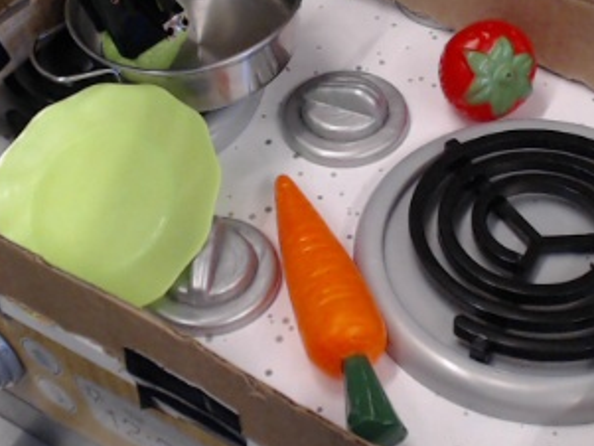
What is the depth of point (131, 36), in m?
0.46
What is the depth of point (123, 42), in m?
0.46
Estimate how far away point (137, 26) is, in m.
0.47
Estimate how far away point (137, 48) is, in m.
0.47
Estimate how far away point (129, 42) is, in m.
0.46
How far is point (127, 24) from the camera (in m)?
0.45
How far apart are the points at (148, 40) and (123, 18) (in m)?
0.03
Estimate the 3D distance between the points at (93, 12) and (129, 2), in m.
0.05
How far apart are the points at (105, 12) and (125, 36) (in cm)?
1.3
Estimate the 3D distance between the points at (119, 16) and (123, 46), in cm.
2.2
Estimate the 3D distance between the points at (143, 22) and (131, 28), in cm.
0.5
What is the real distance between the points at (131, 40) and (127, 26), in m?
0.01
